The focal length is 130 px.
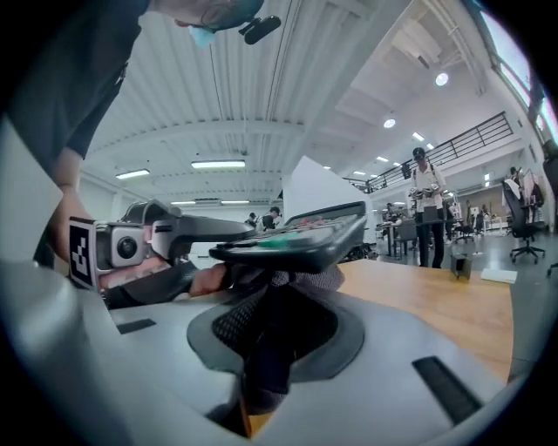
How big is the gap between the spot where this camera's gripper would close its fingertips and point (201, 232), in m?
0.08

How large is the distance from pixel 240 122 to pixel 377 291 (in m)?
2.62

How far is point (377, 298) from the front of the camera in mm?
371

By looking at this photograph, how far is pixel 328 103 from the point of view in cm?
135.6

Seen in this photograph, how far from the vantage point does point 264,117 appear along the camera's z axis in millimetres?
1861

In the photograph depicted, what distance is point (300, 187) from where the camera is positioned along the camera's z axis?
3763 mm

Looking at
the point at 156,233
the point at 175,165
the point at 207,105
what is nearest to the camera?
the point at 156,233

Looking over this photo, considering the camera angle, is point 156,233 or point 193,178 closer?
point 156,233

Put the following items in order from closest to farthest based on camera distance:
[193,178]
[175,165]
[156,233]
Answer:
1. [156,233]
2. [175,165]
3. [193,178]

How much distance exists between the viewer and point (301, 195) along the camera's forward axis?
371.9cm

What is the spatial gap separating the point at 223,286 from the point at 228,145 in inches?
122.71

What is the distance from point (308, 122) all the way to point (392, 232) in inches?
118.26

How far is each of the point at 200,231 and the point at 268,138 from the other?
2.85 metres

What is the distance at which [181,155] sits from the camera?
2.54 m

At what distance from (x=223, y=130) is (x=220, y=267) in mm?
2460

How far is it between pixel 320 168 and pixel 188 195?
506.0 centimetres

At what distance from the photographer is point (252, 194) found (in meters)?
5.02

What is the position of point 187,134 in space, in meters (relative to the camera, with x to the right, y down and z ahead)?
(-1.563, -1.463, 1.740)

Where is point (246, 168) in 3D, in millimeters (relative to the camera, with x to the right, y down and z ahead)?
(-917, -1466, 3531)

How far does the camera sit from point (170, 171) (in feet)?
10.06

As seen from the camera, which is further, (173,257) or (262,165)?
(262,165)

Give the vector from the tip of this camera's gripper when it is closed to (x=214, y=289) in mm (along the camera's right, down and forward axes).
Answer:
(-47, 6, -8)

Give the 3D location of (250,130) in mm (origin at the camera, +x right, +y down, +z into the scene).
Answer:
(-466, -1499, 1917)

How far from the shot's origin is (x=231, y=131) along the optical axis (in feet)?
6.18

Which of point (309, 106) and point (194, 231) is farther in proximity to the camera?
point (309, 106)

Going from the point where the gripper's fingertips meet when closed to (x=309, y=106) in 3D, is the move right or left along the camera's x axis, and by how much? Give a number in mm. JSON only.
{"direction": "right", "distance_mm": 494}
